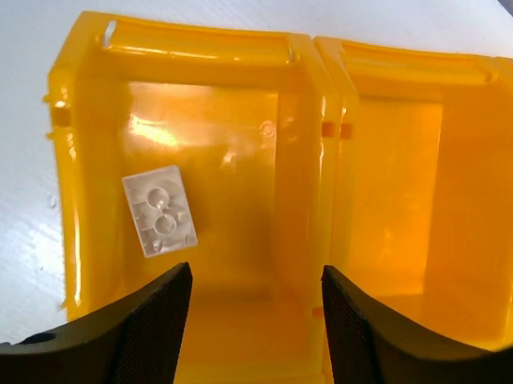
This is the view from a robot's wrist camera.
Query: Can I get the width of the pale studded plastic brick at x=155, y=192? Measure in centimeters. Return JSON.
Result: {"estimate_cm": 3.1}
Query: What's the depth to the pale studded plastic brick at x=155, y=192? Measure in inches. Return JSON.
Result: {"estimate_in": 8.2}
